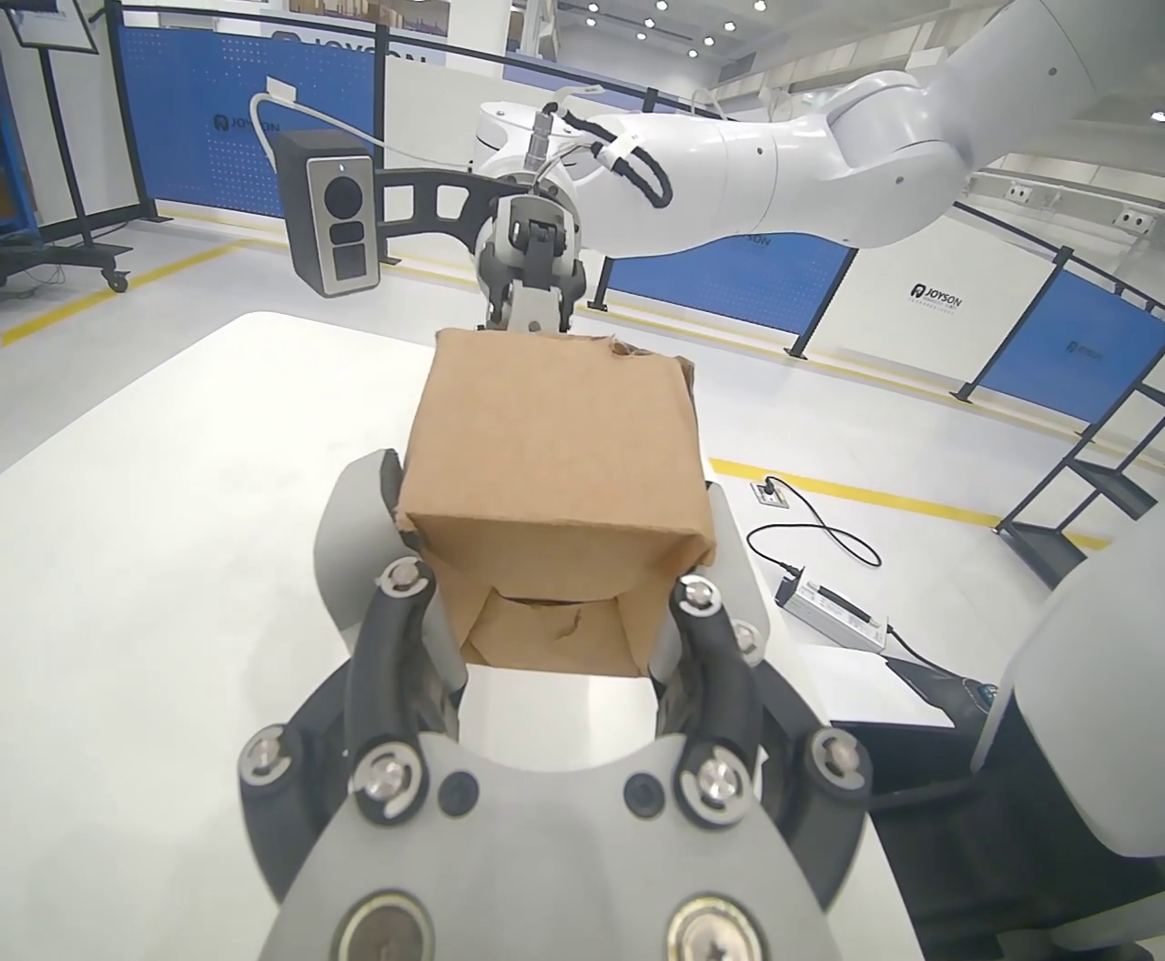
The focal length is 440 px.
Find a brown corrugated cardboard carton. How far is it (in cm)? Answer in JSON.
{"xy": [556, 499], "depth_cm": 9.2}
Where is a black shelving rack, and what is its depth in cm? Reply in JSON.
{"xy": [1025, 541], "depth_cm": 164.3}
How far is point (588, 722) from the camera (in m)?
0.247
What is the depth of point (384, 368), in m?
0.505
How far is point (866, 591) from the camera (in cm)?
133.8
